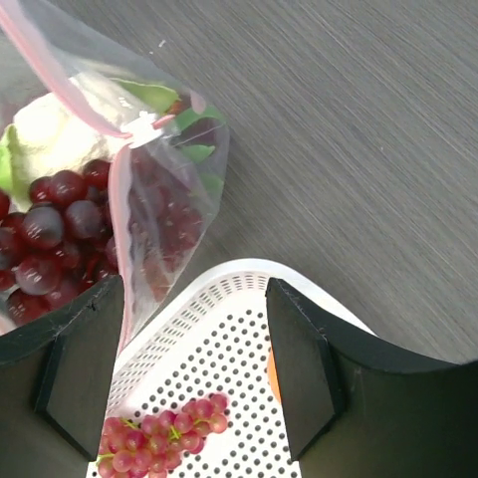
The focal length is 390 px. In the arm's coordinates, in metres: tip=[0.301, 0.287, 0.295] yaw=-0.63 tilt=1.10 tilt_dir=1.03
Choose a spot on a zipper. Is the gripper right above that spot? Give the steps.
Zipper: pixel (70, 85)
Spot straight below the gripper: (240, 310)
Offset right in the picture ≈ -0.047 m
Offset up in the picture ≈ 0.078 m
Picture right, in the arm's axes = (cos(yaw), sin(yaw)) = (cos(-0.63), sin(-0.63)) = (0.808, -0.589)
Picture up, in the arm's axes = (-sin(yaw), cos(yaw)) = (0.589, 0.808)
Move = offset right × picture right + offset up × picture up = -0.047 × (0.808, -0.589) + 0.078 × (0.589, 0.808) = (0.008, 0.091) m
New position = tip + move = (0.301, 0.287) + (0.008, 0.091) = (0.309, 0.378) m
Length of the move = √(0.008² + 0.091²) = 0.091 m
Lined up (within 0.02 m)? 0.091 ≥ 0.02, so no
